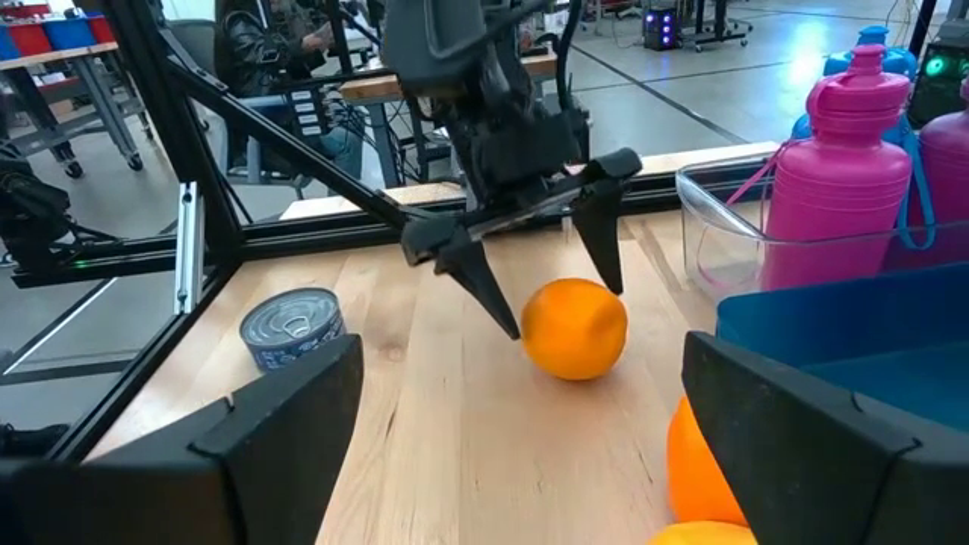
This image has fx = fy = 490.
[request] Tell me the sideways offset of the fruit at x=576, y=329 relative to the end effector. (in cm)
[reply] right: 5.3 centimeters
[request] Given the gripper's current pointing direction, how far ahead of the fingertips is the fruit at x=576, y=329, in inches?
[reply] 8.0 inches
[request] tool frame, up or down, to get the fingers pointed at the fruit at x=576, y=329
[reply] down
